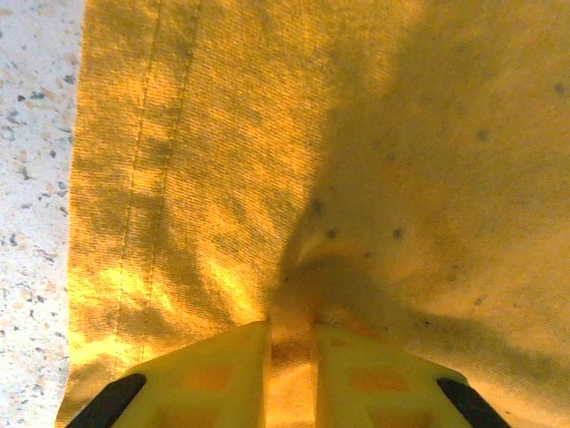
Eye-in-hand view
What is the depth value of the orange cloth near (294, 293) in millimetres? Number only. 88
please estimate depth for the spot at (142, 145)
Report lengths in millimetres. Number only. 77
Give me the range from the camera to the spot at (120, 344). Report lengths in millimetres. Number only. 95
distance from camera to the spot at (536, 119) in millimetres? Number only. 73
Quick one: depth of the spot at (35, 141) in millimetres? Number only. 80
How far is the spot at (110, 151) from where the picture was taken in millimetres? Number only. 78
